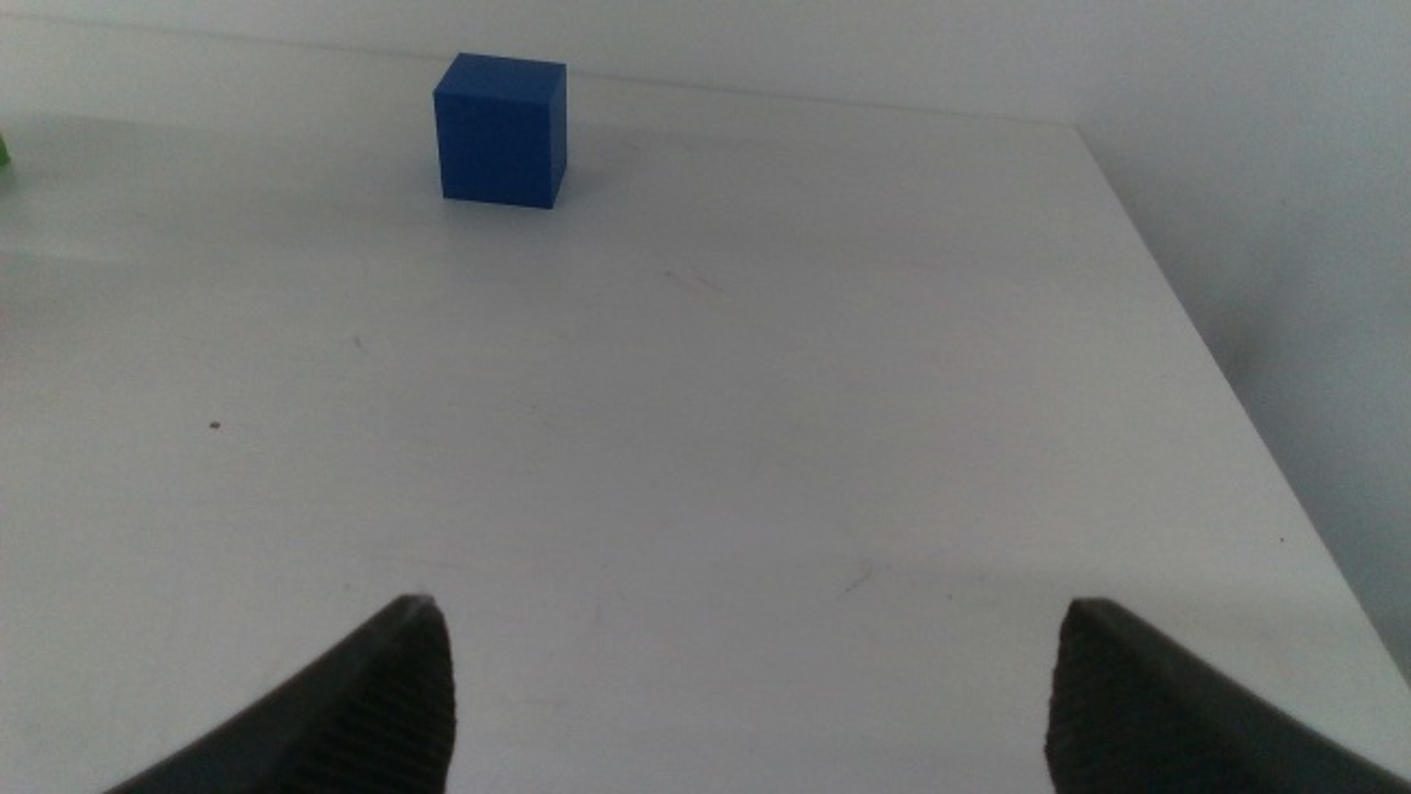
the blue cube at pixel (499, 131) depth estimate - 0.449 m
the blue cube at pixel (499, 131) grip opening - 0.058 m
